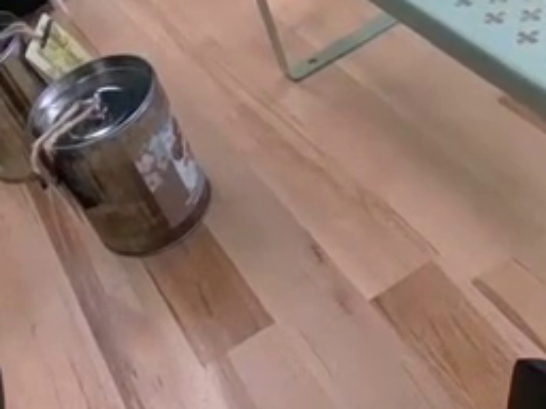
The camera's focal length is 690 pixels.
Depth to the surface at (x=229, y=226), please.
It's about 408 millimeters away.
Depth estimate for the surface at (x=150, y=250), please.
Looks like 407 millimeters.
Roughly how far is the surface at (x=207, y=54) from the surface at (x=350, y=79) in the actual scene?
I get 122 millimeters.
